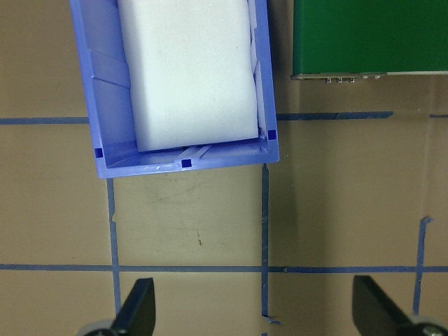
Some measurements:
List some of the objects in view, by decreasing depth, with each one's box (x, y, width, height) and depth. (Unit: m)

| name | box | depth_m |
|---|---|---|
| white foam block | [118, 0, 140, 151] | 0.439 |
| green box | [293, 0, 155, 78] | 0.389 |
| blue plastic bin | [70, 0, 209, 178] | 0.367 |

